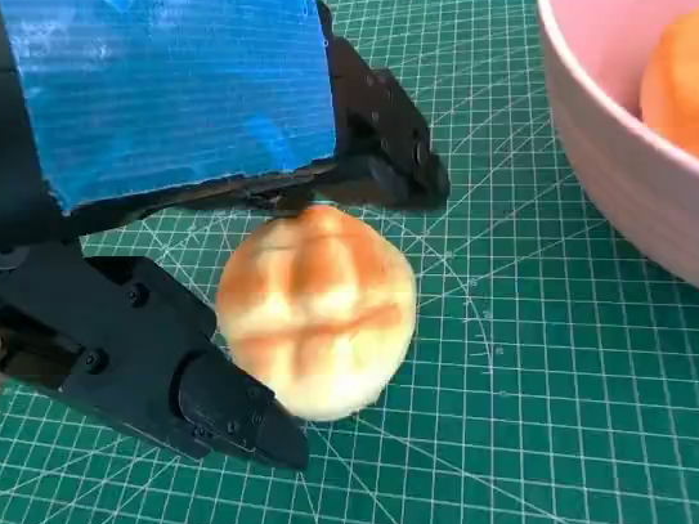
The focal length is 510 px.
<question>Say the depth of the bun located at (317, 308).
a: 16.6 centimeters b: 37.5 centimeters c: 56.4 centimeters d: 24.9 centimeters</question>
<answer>a: 16.6 centimeters</answer>
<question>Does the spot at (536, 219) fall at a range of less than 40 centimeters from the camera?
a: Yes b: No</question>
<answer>a: Yes</answer>
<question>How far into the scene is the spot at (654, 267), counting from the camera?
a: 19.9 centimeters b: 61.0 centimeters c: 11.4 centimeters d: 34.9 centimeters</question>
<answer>a: 19.9 centimeters</answer>
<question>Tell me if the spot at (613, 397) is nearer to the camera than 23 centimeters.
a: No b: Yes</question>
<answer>b: Yes</answer>
